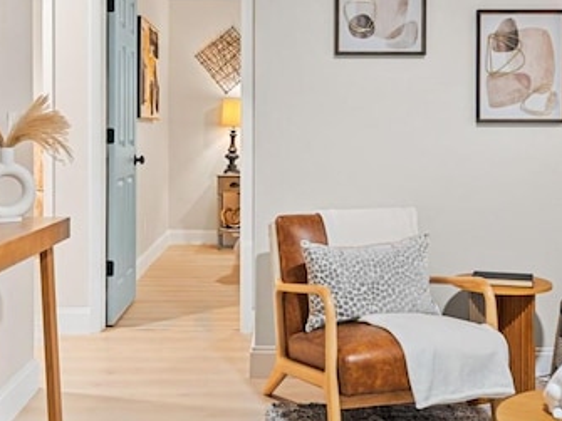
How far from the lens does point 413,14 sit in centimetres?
362

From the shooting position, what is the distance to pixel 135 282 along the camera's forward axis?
5.30 m

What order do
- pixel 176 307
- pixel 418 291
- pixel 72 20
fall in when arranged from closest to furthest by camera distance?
pixel 418 291 < pixel 72 20 < pixel 176 307

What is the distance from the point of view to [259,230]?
12.3 feet

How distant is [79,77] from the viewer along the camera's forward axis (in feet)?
14.4

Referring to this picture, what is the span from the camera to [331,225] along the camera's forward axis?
3.42 m

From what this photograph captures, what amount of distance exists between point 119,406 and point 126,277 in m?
1.72

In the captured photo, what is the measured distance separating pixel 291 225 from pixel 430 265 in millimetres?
772

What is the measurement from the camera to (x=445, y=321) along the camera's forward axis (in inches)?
120

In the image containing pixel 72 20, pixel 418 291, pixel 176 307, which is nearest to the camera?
pixel 418 291

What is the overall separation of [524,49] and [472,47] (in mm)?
234

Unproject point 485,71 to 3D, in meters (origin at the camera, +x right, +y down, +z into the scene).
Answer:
(0.93, -0.64, 3.65)

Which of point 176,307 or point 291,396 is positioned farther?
point 176,307

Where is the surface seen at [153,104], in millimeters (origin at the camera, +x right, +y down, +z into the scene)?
(-1083, -897, 6728)

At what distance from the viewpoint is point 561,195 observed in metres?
3.74

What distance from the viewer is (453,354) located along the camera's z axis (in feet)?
9.30

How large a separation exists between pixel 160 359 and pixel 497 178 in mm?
1856

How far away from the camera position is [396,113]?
3.69 meters

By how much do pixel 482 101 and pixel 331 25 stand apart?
0.77 meters

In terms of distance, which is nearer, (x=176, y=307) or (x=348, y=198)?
(x=348, y=198)

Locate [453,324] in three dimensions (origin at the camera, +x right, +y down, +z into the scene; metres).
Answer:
(0.64, 0.42, 3.01)

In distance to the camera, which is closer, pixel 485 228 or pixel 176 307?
pixel 485 228

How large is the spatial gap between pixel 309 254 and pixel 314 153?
721 millimetres
